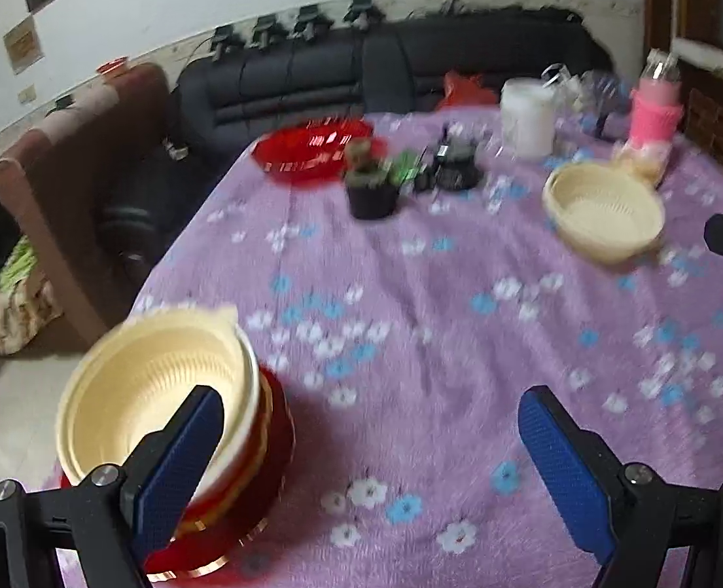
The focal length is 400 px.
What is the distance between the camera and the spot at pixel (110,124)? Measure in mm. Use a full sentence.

In this image, the depth of the spot at pixel (110,124) is roughly 1217 mm.

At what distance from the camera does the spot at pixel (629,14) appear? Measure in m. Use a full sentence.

In this image, the depth of the spot at pixel (629,14) is roughly 1.219 m.

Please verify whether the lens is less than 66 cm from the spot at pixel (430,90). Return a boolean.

false

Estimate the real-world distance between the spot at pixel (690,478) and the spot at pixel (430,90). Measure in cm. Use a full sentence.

The spot at pixel (430,90) lies at a distance from the spot at pixel (690,478) of about 146.5 cm.

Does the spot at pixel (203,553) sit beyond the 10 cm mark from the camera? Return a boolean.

true

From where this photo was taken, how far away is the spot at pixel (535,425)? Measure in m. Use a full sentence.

The camera is separated from the spot at pixel (535,425) by 0.101 m.

